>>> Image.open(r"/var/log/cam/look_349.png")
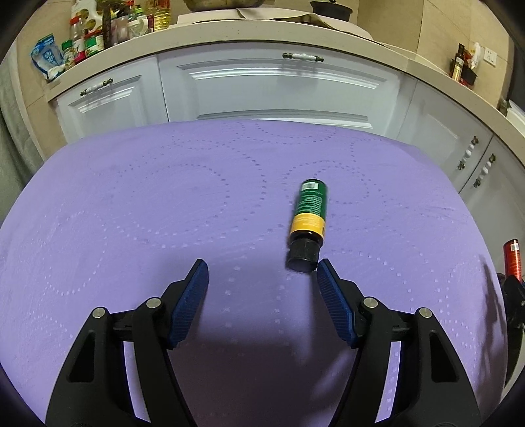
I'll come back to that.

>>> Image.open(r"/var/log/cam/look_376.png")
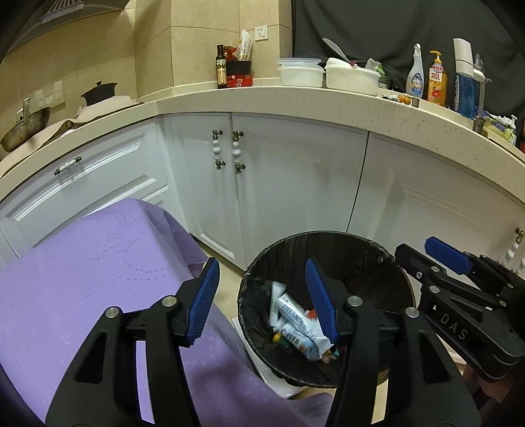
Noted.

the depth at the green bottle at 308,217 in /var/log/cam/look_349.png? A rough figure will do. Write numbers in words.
Fourteen centimetres.
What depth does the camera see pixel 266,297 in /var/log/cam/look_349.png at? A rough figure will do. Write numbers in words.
Twelve centimetres.
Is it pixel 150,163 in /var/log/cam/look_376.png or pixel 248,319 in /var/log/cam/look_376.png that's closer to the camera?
Pixel 248,319 in /var/log/cam/look_376.png.
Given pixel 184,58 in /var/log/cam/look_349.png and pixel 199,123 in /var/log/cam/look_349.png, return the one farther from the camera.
Pixel 184,58 in /var/log/cam/look_349.png.
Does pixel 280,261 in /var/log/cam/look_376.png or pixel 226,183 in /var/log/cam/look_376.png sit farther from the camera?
Pixel 226,183 in /var/log/cam/look_376.png.
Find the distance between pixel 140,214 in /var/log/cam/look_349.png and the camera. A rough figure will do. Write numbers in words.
Sixteen centimetres.
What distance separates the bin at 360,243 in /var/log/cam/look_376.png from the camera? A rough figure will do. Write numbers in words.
Thirty-four centimetres.
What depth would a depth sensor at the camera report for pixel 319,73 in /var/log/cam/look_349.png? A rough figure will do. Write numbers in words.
Forty-eight centimetres.
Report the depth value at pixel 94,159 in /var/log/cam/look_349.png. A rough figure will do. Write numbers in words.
Twenty-one centimetres.
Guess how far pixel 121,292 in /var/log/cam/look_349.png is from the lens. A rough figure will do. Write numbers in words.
Eleven centimetres.
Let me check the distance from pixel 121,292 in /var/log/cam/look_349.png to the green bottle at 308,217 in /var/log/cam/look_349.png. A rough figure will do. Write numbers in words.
Fourteen centimetres.
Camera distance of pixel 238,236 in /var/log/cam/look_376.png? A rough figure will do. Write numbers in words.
Seventy-four centimetres.
